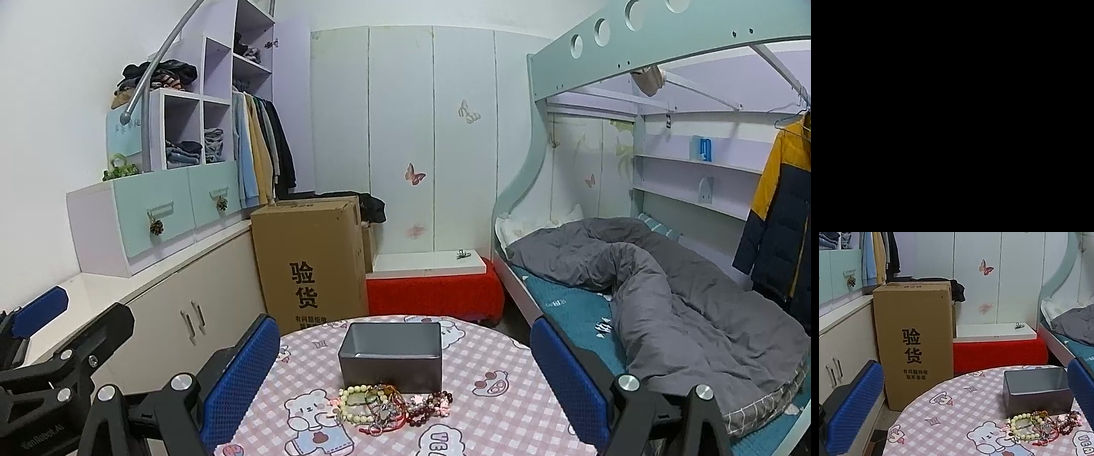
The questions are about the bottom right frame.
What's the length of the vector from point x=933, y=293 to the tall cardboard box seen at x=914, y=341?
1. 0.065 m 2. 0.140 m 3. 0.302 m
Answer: 3
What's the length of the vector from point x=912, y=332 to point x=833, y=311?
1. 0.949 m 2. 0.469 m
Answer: 2
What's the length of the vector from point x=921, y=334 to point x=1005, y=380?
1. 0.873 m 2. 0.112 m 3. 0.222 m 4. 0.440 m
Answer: 1
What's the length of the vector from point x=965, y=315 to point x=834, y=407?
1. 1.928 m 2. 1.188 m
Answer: 1
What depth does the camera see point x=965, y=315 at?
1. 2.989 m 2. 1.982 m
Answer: 2
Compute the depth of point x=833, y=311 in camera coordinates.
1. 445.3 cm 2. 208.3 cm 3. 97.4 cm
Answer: 3
